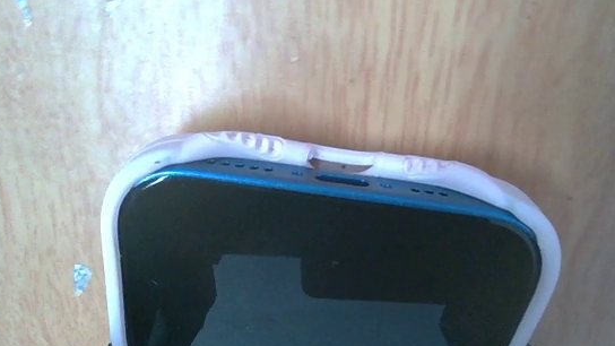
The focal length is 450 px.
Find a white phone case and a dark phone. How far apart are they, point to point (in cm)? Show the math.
White phone case: at (187, 147), depth ~ 7.3 cm
Dark phone: at (322, 319), depth ~ 8.3 cm
Difference across the image ~ 3.8 cm
Depth difference = 8.3 - 7.3 = 1.0 cm
Straight-line distance = sqrt(difference across the image**2 + depth difference**2) = sqrt(3.8**2 + 1.0**2) = 3.9 cm
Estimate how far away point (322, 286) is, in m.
0.079
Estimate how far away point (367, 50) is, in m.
0.073
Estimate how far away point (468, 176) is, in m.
0.075
